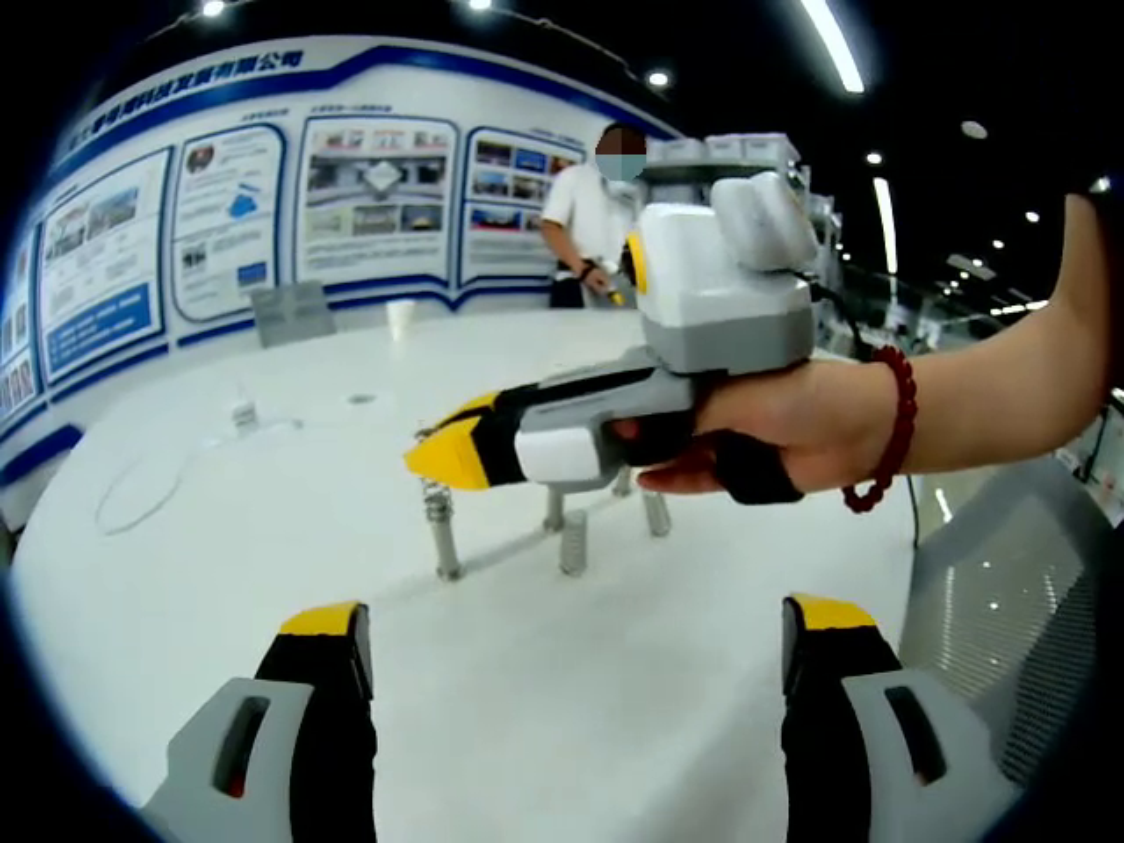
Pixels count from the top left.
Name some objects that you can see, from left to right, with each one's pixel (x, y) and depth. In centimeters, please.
gray mesh chair: [301, 311], 140.7 cm
metal cylinder: [438, 499], 18.9 cm
metal cylinder: [555, 518], 25.6 cm
metal cylinder: [575, 527], 25.9 cm
metal cylinder: [622, 487], 30.2 cm
metal cylinder: [657, 515], 27.1 cm

